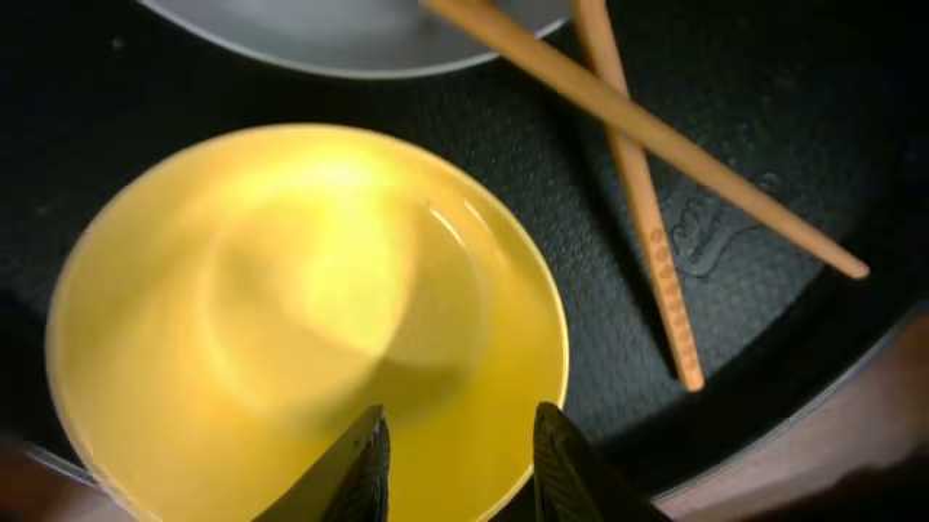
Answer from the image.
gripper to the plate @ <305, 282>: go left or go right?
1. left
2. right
1
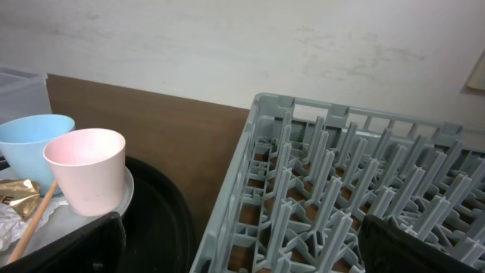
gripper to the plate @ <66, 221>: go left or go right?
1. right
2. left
2
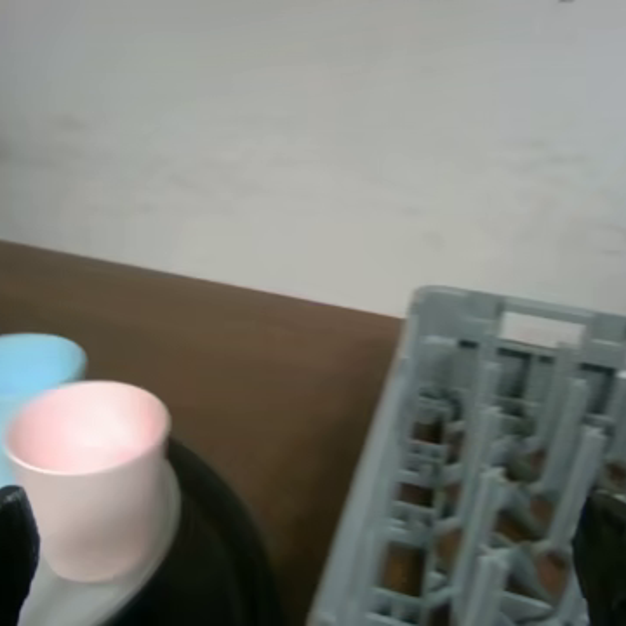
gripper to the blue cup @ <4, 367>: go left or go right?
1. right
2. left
2
